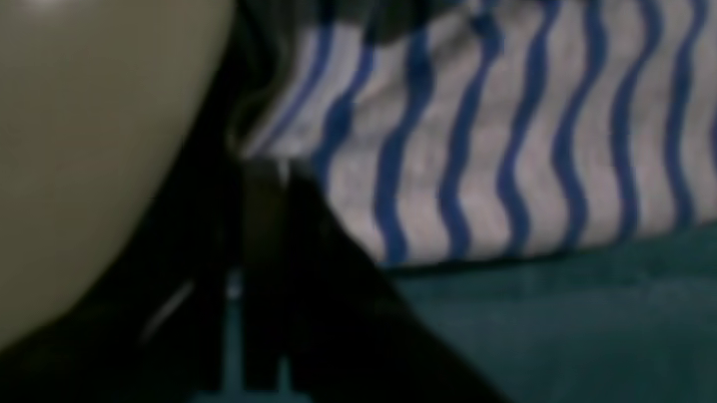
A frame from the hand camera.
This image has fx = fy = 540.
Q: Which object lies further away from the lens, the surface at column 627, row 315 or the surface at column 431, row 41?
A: The surface at column 627, row 315.
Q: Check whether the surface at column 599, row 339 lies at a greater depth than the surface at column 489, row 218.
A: Yes.
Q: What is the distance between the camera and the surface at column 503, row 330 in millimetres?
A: Roughly 171 mm.
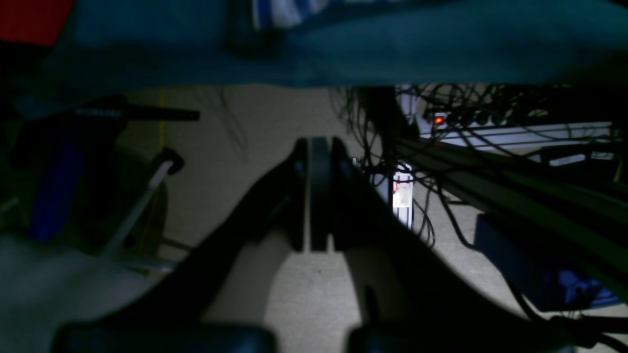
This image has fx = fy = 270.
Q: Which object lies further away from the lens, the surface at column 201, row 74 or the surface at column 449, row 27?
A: The surface at column 201, row 74.
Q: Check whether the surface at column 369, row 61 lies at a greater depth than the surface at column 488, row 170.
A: No.
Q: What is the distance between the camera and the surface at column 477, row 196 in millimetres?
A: Roughly 339 mm.
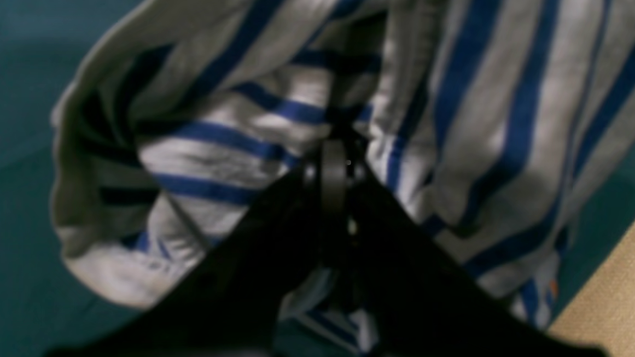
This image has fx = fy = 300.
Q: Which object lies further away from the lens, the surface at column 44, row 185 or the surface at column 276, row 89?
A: The surface at column 44, row 185.
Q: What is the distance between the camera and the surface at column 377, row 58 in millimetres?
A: Roughly 135 mm.
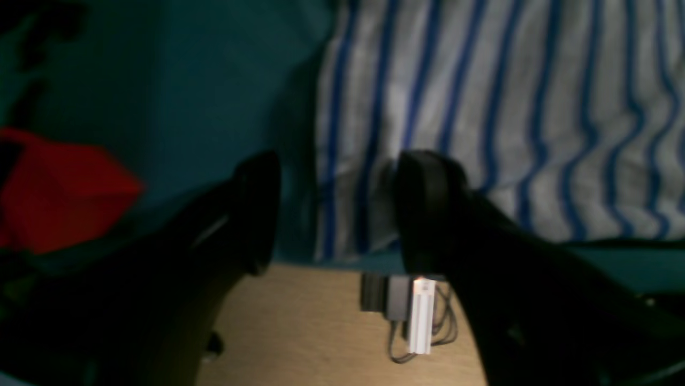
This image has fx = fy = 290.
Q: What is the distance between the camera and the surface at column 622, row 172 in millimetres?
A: Roughly 120 mm.
